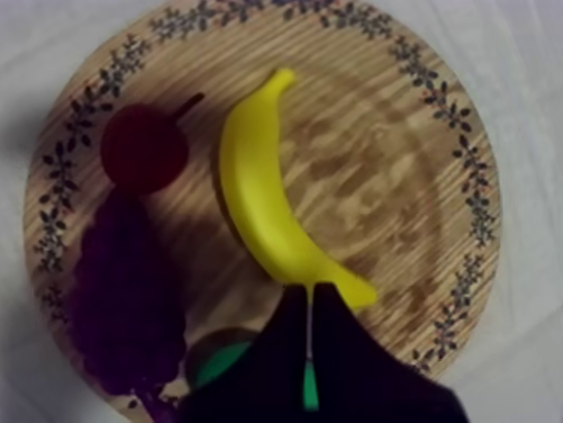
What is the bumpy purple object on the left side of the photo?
It looks like a bunch of grapes.
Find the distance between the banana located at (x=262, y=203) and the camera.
Looks like 242mm.
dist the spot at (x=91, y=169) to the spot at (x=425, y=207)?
Around 218mm.
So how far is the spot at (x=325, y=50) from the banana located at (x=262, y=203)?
About 108mm.
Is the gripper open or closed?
Closed or nearly closed
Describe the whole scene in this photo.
A round wood-patterned plate with a floral border sits on a pale cloth. On it are a yellow banana, a round red fruit with a stem, a bunch of purple grapes and a partly hidden green object. Dark gripper fingers reach in from the bottom edge.
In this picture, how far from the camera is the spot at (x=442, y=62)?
Looks like 271mm.
